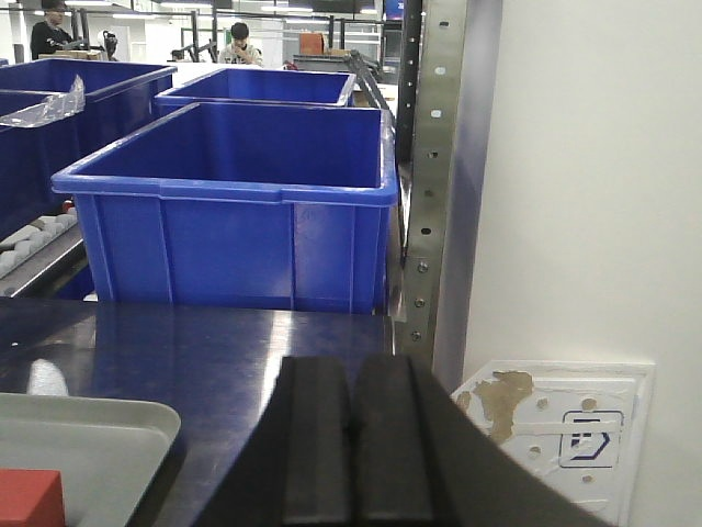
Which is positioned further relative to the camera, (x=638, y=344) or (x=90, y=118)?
(x=90, y=118)

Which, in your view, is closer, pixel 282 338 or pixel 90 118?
pixel 282 338

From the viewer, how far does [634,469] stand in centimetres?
87.0

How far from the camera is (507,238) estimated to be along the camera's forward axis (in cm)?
77.2

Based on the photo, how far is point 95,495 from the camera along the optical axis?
0.994ft

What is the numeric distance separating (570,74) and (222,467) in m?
0.63

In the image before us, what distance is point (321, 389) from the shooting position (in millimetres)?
100

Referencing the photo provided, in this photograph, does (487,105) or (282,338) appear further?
(487,105)

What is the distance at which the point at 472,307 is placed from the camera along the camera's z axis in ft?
2.62

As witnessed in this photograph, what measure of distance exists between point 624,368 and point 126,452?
73.7 cm

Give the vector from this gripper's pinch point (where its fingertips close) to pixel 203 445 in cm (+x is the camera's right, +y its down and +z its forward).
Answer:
(-9.3, 9.7, 23.2)

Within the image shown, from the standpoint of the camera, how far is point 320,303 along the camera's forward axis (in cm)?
59.0

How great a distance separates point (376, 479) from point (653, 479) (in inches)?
39.31

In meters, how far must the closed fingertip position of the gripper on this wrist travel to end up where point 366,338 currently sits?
0.38

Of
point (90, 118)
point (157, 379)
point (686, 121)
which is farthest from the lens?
point (90, 118)

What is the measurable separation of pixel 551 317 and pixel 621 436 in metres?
0.23

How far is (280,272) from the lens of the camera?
578mm

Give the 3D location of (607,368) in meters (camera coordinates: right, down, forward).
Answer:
(0.385, 0.182, 0.827)

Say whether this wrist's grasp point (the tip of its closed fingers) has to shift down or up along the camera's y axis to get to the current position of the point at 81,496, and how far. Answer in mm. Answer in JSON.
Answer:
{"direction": "down", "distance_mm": 106}

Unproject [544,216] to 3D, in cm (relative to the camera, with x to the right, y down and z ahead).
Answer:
(27.0, -4.2, 76.1)

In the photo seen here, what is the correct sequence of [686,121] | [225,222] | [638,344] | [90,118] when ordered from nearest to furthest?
[225,222] < [686,121] < [638,344] < [90,118]

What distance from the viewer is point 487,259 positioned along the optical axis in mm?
781

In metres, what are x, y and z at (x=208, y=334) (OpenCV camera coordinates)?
(-0.129, 0.080, 0.504)

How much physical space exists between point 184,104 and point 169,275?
0.50m

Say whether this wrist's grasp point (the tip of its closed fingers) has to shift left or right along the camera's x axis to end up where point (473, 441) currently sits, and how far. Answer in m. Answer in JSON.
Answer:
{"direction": "right", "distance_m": 0.019}

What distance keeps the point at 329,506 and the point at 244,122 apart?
0.93m

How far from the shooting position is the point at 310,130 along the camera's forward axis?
3.130 feet
